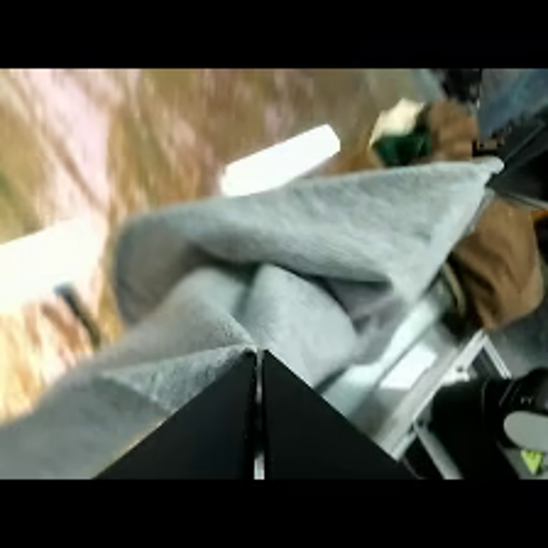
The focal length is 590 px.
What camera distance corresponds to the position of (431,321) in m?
0.834

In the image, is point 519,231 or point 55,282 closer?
point 55,282

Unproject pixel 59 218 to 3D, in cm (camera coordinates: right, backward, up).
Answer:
(-17.6, -53.1, 5.9)

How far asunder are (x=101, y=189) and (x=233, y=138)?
0.203 meters

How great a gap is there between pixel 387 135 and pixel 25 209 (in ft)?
1.856

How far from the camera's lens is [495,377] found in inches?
28.28

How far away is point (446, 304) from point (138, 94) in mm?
527

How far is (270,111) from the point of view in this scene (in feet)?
2.539

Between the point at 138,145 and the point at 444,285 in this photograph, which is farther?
the point at 444,285

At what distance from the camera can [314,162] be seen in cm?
78.9

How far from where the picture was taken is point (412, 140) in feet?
2.822

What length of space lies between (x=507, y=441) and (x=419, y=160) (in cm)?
40.5

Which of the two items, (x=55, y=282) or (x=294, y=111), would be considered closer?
(x=55, y=282)

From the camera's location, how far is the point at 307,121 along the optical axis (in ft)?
2.669

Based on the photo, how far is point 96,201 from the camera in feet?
1.840

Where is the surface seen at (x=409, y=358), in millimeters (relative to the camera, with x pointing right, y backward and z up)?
(204, -775, -99)

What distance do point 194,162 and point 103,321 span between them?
225 mm

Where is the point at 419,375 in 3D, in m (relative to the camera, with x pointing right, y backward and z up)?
(0.216, -0.774, -0.121)

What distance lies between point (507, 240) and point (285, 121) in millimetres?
380

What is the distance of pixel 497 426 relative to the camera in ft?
2.203

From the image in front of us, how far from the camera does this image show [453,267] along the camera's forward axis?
88.2cm
